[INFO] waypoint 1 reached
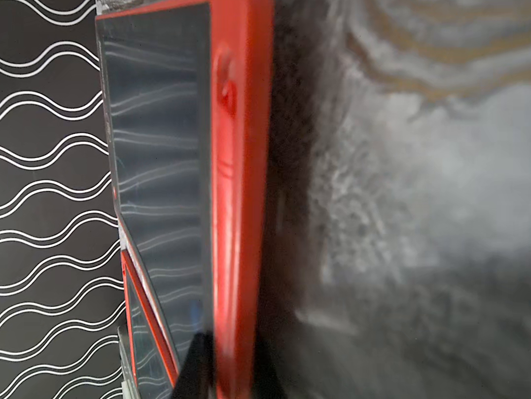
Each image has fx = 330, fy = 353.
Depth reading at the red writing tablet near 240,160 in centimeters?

Approx. 6.2 cm.

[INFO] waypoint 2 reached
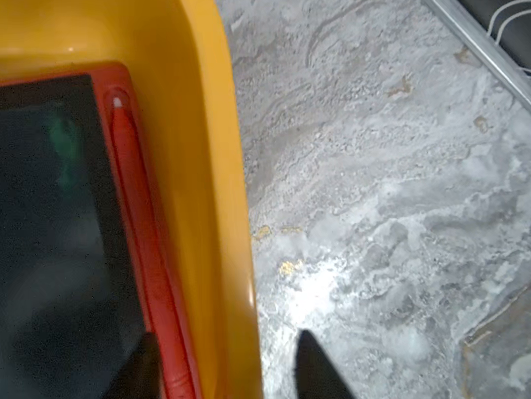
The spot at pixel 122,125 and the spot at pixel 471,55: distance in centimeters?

Approx. 18.2 cm.

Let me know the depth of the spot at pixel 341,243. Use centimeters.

Approx. 16.8 cm.

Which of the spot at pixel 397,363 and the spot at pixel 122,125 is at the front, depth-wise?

The spot at pixel 122,125.

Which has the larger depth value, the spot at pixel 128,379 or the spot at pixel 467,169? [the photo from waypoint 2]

The spot at pixel 467,169.

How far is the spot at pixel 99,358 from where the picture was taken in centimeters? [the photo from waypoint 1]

Approx. 41.9 cm.

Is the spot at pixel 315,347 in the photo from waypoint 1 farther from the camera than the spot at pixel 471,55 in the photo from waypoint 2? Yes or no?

No.

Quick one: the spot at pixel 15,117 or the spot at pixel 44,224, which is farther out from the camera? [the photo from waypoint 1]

The spot at pixel 44,224.

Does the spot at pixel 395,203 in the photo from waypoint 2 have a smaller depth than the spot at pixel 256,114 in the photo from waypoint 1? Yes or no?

No.

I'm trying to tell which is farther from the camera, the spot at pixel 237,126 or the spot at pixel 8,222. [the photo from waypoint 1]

The spot at pixel 8,222.

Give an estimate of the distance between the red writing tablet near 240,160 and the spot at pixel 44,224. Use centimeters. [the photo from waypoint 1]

Approx. 34.5 cm.

